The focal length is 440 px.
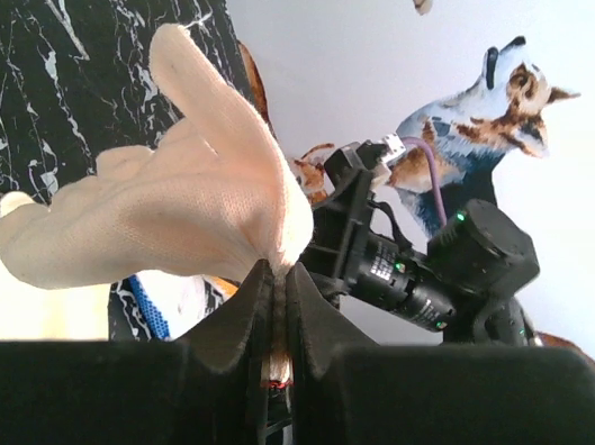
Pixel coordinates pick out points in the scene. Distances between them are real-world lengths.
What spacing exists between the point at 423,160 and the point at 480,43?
0.19 metres

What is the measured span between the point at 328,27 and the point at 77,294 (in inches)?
23.23

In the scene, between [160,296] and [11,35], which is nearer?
[11,35]

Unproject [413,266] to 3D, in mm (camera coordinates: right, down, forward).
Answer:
(93, 36, 360)

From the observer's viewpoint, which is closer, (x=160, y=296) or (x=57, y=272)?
(x=57, y=272)

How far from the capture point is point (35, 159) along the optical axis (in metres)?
0.35

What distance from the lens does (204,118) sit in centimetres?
15.6

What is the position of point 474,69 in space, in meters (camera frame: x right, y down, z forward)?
(0.266, -0.231, 0.666)

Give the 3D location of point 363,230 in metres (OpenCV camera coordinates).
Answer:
(0.051, 0.006, 0.340)

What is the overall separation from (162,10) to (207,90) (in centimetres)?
47.7

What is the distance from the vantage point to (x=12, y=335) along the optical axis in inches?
12.02

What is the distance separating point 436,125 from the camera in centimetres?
70.1

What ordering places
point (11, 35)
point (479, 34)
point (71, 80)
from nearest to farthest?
point (11, 35)
point (71, 80)
point (479, 34)

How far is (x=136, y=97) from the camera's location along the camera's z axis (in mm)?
474

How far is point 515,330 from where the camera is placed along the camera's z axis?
363mm

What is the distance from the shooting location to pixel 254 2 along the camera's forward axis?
77.3 cm

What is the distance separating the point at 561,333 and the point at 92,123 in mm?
722

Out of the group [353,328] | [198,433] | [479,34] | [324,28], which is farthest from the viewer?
[324,28]

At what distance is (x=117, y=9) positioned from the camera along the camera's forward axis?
474 millimetres

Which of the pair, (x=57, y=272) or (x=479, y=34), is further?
(x=479, y=34)

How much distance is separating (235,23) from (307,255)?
0.62 meters

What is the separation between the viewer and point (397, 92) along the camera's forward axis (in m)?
0.71

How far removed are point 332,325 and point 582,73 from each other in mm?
692
